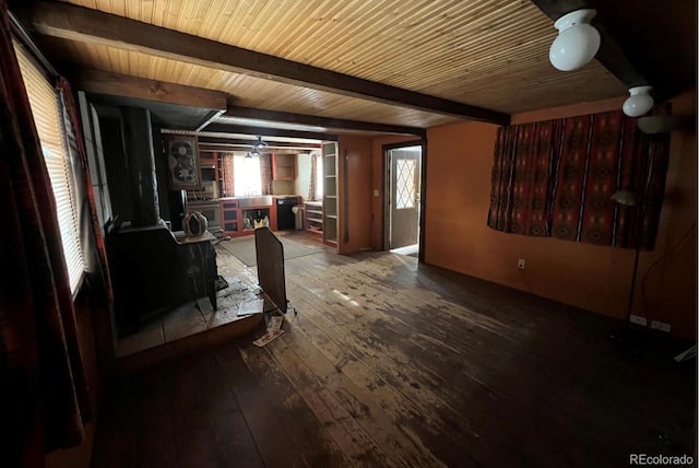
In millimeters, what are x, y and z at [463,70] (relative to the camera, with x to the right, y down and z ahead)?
(785, -1123, 2074)

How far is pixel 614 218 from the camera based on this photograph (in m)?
2.78

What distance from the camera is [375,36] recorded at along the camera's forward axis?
5.18ft

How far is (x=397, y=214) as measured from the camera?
5.70 metres

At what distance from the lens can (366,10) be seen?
1347 millimetres

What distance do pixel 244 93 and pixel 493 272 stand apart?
138 inches

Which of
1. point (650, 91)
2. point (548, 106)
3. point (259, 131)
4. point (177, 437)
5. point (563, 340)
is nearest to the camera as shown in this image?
point (177, 437)

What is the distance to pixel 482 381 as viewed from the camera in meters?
2.04

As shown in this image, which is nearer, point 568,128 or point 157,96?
point 157,96

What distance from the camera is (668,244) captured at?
8.50ft

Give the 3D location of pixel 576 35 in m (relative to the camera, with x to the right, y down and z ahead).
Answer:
(0.88, -0.77, 1.17)

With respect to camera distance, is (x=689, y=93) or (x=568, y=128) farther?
(x=568, y=128)

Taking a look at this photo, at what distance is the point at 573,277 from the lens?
3.19 m

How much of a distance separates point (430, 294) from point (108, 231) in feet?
10.3

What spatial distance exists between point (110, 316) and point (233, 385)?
990 mm

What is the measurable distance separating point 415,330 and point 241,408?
5.05ft

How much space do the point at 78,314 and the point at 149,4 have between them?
147cm

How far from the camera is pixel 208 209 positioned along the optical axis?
6.09 metres

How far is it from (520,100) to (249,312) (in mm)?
3208

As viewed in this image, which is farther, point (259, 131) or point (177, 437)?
point (259, 131)

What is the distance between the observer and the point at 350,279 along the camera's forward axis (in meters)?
4.09

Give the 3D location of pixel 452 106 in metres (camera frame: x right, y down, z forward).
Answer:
(0.99, -1.22, 2.90)

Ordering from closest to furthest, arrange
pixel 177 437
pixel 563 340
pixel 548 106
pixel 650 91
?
pixel 177 437 < pixel 650 91 < pixel 563 340 < pixel 548 106
